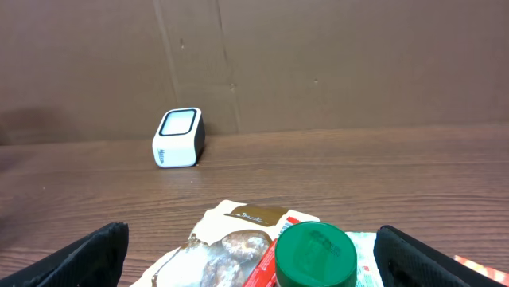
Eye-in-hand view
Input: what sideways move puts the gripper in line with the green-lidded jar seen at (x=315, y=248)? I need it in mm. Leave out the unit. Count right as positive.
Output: 51
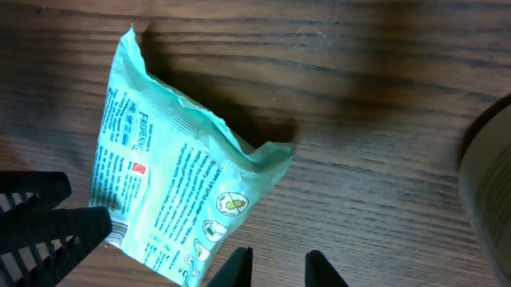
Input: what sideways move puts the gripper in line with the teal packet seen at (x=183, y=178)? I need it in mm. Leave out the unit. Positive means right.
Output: -39
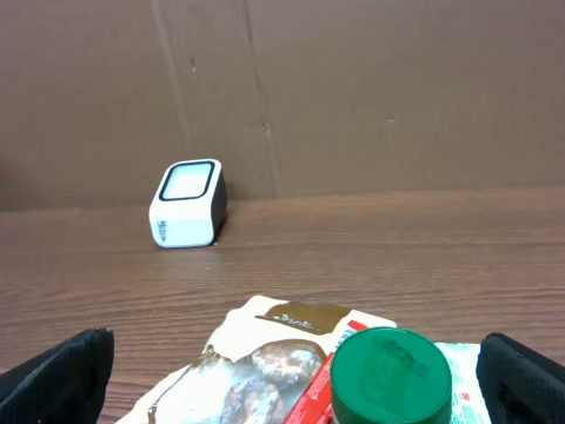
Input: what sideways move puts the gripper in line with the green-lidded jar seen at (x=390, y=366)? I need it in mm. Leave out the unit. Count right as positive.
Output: 51
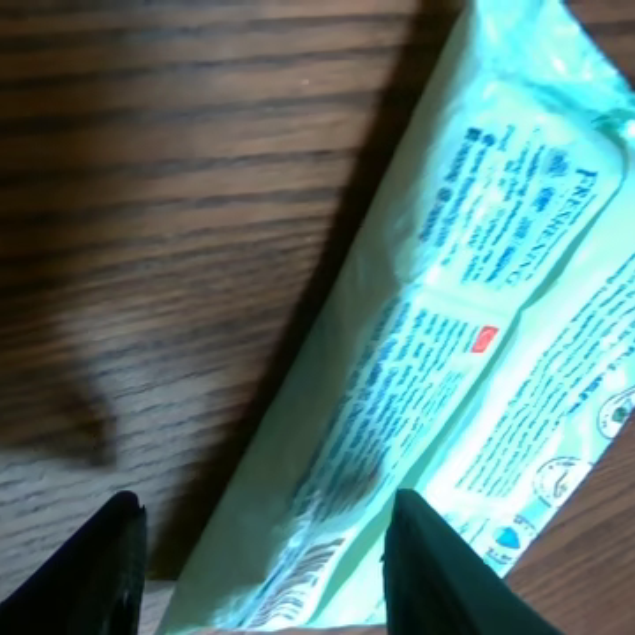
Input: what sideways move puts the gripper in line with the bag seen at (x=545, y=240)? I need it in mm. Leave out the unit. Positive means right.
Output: 44
